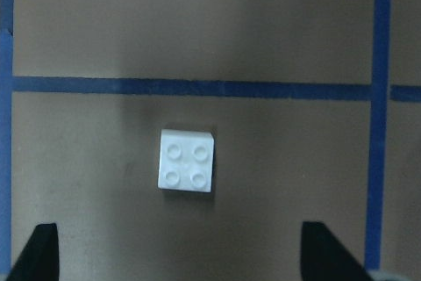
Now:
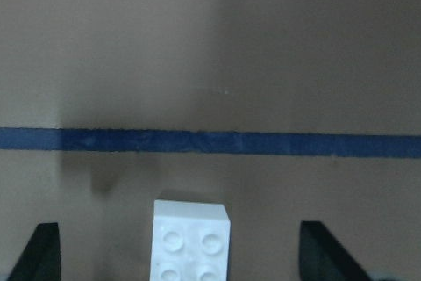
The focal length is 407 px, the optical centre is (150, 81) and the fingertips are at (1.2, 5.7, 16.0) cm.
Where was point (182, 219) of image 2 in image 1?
[181, 137]
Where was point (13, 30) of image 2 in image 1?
[63, 8]
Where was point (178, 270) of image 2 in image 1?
[177, 172]
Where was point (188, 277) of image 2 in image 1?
[184, 178]
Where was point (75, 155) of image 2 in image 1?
[106, 97]
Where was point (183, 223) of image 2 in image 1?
[181, 139]
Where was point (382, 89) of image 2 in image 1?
[326, 51]
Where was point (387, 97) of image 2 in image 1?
[328, 57]
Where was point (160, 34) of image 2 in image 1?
[166, 11]
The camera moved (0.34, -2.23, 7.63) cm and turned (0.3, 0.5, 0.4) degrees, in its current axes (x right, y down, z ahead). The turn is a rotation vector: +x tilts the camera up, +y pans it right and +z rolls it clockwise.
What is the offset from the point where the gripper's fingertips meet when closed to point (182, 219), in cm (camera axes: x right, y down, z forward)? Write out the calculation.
In image 1: (181, 137)
Lens distortion: small
Corrected for the turn = (181, 137) rotated by (-0.3, -0.5, -0.4) degrees = (178, 139)
Shift in y = 139 - 219 = -80 px
Pixels from centre = 139 - 81 = 58 px
Depth = (focal length * move down - pixels from centre * move ahead) / shift = (407 * (-2.23) - 58 * 7.63) / (-80) = (-907.61 - 442.54) / (-80) = -1350.15 / (-80) = 16.9 cm
Right of the camera = (x - centre x) * depth / focal length = (182 - 150) * 16.9 / 407 = 1.3 cm
Down from the camera = (y - centre y) * depth / focal length = (219 - 81) * 16.9 / 407 = 5.7 cm
Offset = (right, down, depth) - fingertips = (1.3, 5.7, 16.9) - (1.2, 5.7, 16.0) = (0.1, 0.0, 0.9) cm
Between the fingers? maybe
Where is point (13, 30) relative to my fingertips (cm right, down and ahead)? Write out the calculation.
In image 1: (63, 8)
Lens distortion: small
Corrected for the turn = (63, 8) rotated by (-0.3, -0.5, -0.4) degrees = (59, 11)
Shift in x = 59 - 13 = 46 px
Pixels from centre = 59 - 150 = -91 px
Depth = (focal length * move right - pixels from centre * move ahead) / shift = (407 * 0.34 - (-91) * 7.63) / 46 = (138.38 - (-694.33)) / 46 = 832.71 / 46 = 18.1 cm
Right of the camera = (x - centre x) * depth / focal length = (13 - 150) * 18.1 / 407 = -6.1 cm
Down from the camera = (y - centre y) * depth / focal length = (30 - 81) * 18.1 / 407 = -2.3 cm
Offset = (right, down, depth) - fingertips = (-6.1, -2.3, 18.1) - (1.2, 5.7, 16.0) = (-7.3, -8.0, 2.1) cm
Between the fingers? no
